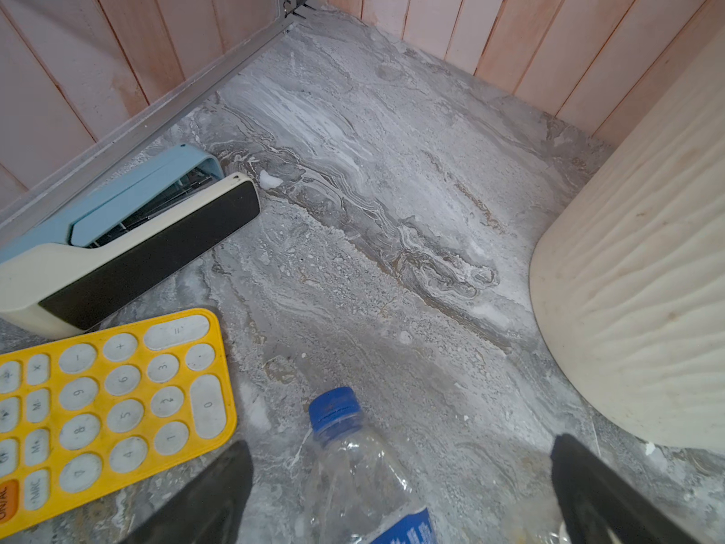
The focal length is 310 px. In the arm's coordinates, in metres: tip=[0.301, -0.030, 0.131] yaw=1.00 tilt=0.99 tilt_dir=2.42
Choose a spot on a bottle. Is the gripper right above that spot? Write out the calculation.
Bottle: at (363, 505)
Spot straight below the gripper: (357, 461)
Offset right in the image: about 0.005 m
Offset up in the image: about -0.022 m
Image right, in the arm's axes = (cos(yaw), sin(yaw)) = (cos(1.00), sin(1.00)) = (0.540, 0.841)
Image up, in the arm's axes = (-sin(yaw), cos(yaw)) = (-0.841, 0.540)
Move = offset right * image right + offset up * image up = 0.005 * (0.540, 0.841) + (-0.022) * (-0.841, 0.540) = (0.021, -0.008) m
Target = tip + move = (0.301, -0.030) + (0.021, -0.008) = (0.322, -0.038) m
Length of the move = sqrt(0.021^2 + (-0.008)^2) = 0.022 m
Lined up (within 0.02 m)? 0.022 >= 0.02, so no
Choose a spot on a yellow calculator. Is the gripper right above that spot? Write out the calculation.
Yellow calculator: at (98, 409)
Spot straight below the gripper: (357, 461)
Offset right in the image: about -0.147 m
Offset up in the image: about 0.024 m
Image right, in the arm's axes = (cos(yaw), sin(yaw)) = (cos(1.00), sin(1.00)) = (0.540, 0.841)
Image up, in the arm's axes = (-sin(yaw), cos(yaw)) = (-0.841, 0.540)
Move = offset right * image right + offset up * image up = -0.147 * (0.540, 0.841) + 0.024 * (-0.841, 0.540) = (-0.100, -0.111) m
Target = tip + move = (0.301, -0.030) + (-0.100, -0.111) = (0.201, -0.141) m
Length of the move = sqrt((-0.100)^2 + (-0.111)^2) = 0.149 m
Lined up (within 0.02 m)? 0.149 >= 0.02, so no
